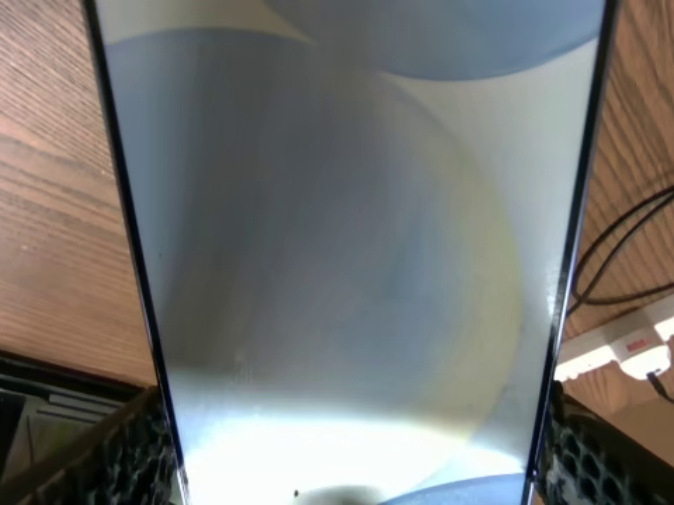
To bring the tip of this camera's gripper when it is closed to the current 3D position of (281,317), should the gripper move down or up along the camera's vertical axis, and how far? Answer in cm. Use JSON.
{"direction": "up", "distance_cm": 2.2}

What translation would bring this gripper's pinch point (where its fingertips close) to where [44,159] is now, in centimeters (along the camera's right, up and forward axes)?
(-15.6, 8.2, 14.9)

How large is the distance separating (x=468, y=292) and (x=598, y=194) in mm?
305

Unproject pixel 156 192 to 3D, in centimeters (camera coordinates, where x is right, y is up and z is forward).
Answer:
(-2.8, 0.9, 7.4)

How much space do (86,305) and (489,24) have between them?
35.3 centimetres

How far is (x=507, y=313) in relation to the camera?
3.07 inches

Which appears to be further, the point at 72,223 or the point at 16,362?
the point at 16,362

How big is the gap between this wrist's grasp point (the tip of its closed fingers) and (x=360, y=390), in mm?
12

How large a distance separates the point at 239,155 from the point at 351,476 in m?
0.068

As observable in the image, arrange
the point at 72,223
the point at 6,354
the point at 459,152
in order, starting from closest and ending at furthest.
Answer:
the point at 459,152
the point at 72,223
the point at 6,354

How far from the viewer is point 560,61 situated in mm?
62

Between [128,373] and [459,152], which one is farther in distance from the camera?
[128,373]

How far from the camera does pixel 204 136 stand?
0.070 metres

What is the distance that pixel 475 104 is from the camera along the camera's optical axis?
6.5 centimetres

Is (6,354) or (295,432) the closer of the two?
(295,432)

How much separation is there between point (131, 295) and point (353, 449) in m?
0.291

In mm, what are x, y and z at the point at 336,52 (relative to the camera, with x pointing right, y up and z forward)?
(0, 28, 63)

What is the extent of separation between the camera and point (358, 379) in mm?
85

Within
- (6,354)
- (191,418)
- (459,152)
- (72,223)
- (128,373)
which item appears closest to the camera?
(459,152)

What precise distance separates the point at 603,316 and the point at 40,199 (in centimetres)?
51.3

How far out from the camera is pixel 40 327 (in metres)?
0.355

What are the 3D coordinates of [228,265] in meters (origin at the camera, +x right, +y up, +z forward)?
(-0.018, -0.002, 0.077)

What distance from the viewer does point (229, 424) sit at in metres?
0.090

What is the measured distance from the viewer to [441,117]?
6.6 cm

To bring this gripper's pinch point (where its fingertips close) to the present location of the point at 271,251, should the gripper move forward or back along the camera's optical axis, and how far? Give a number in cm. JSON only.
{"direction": "back", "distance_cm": 1.9}

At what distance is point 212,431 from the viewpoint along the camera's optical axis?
0.297 ft

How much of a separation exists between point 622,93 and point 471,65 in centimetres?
25.5
